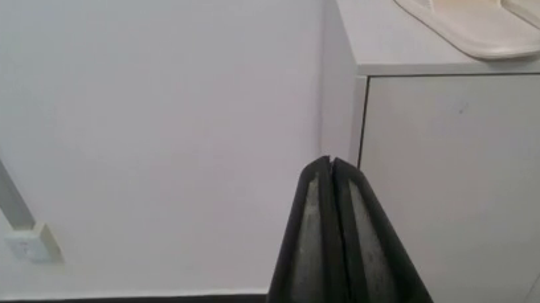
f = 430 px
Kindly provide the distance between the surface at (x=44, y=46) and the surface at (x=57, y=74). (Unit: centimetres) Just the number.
4.4
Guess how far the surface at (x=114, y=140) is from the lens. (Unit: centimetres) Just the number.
76.3
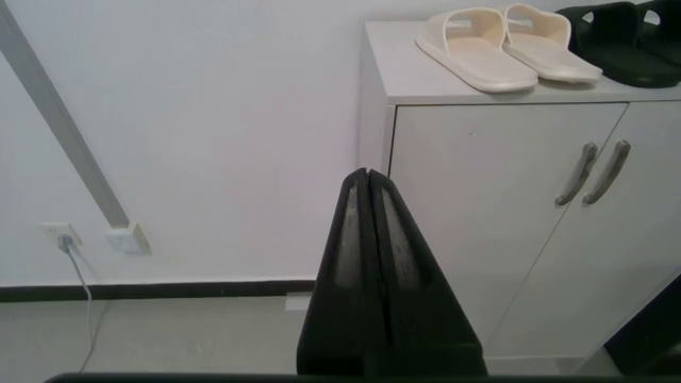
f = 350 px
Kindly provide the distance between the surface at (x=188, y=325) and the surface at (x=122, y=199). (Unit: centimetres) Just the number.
41.3
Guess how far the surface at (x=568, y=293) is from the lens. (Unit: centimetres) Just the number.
61.9
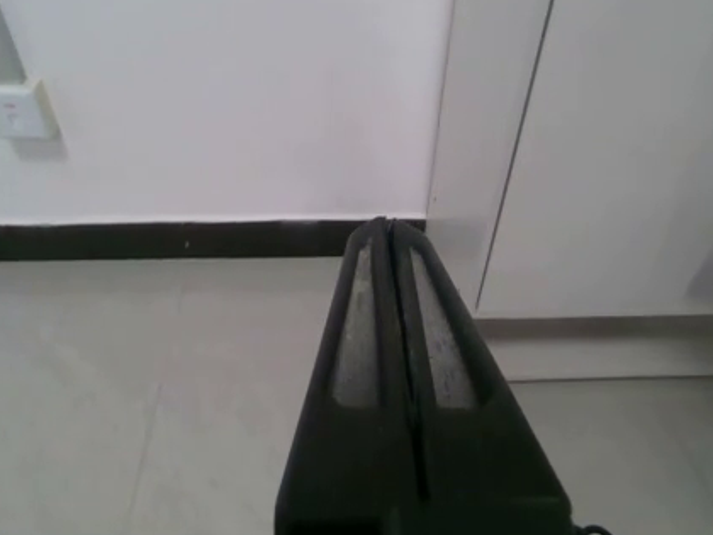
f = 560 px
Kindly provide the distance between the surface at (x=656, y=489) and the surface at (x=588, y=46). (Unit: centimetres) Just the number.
54.6
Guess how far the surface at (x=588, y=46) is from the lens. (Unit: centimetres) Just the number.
46.3
